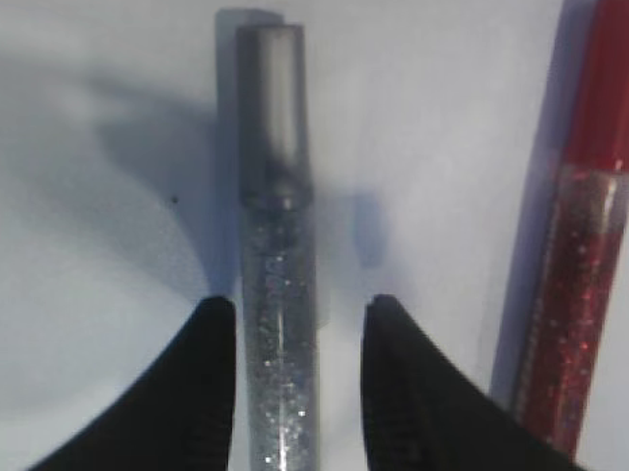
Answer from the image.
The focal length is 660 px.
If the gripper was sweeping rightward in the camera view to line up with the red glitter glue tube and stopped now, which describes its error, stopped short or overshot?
Stopped short.

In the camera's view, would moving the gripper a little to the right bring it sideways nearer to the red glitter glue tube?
Yes.

